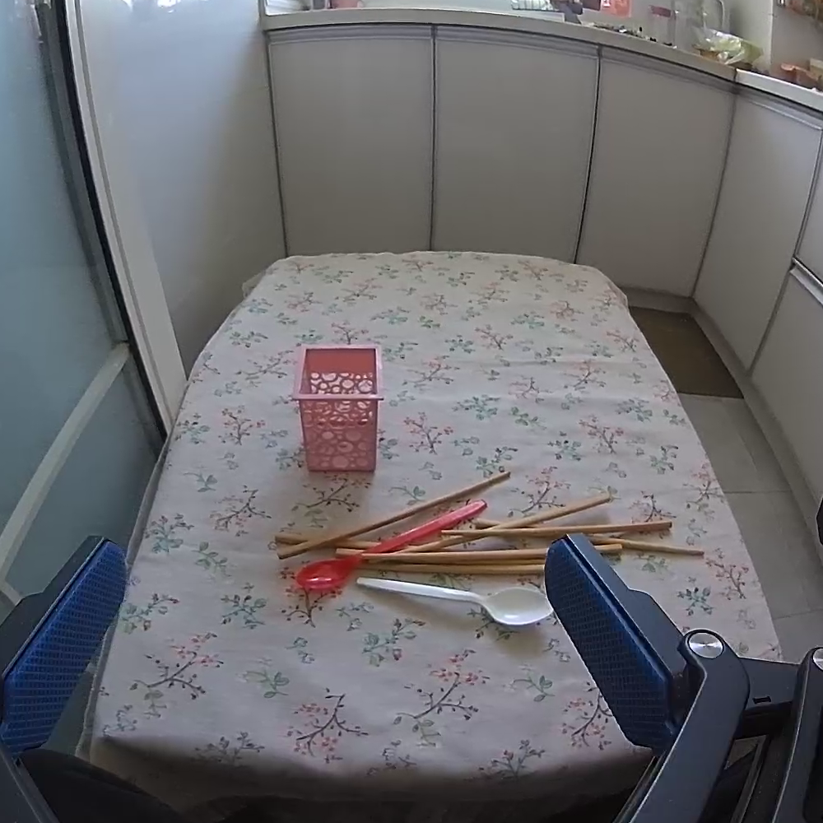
### which direction does the white spoon at column 517, row 606 need to be dragged to reach the red spoon at column 384, row 548, right or left?
left

### For a robot that picked up the white spoon at column 517, row 606, which way would it carry it to reach the pink holder at column 338, row 420, left or right in the frame?
left

### With the pink holder at column 338, row 420 as the fixed target, is the white spoon at column 517, row 606 moved down or up in the image?
up

### On screen, relative to the red spoon at column 384, row 548, is the pink holder at column 338, row 420 up or down?
up

